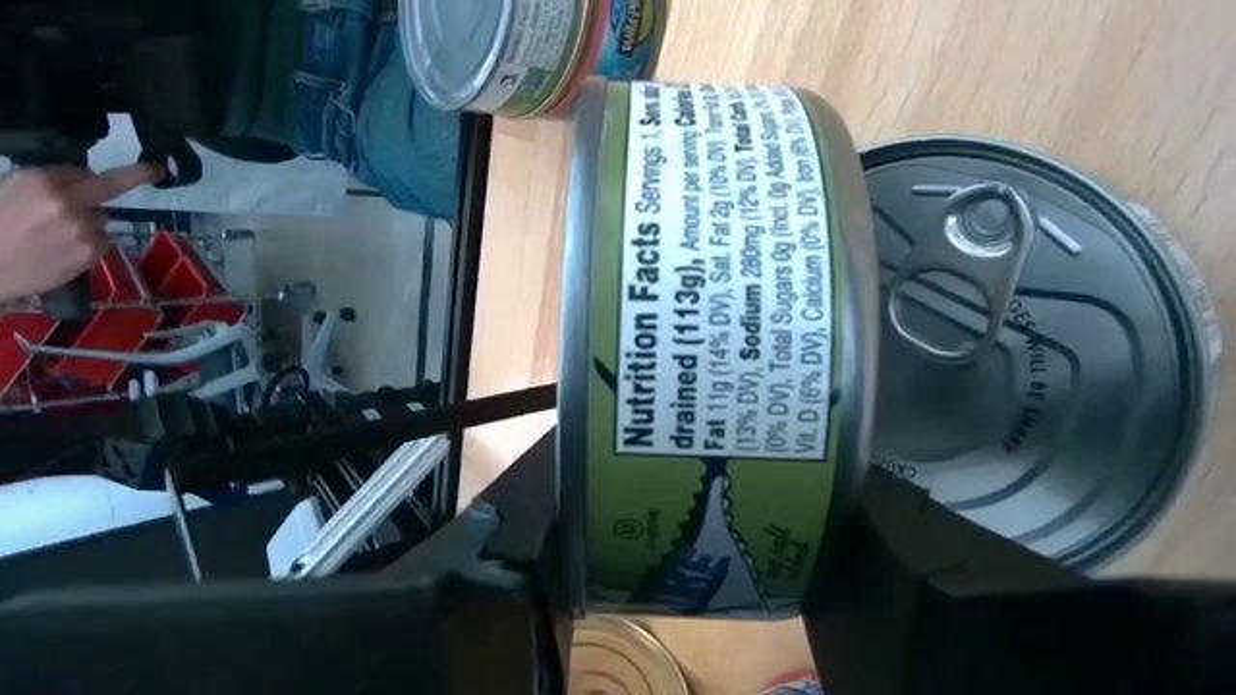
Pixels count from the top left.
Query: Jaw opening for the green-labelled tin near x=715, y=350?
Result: About 0.037 m.
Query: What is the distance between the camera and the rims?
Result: About 0.077 m.
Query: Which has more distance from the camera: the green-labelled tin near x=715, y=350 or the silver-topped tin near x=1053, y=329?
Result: The silver-topped tin.
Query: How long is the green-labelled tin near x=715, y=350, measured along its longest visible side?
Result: About 0.072 m.
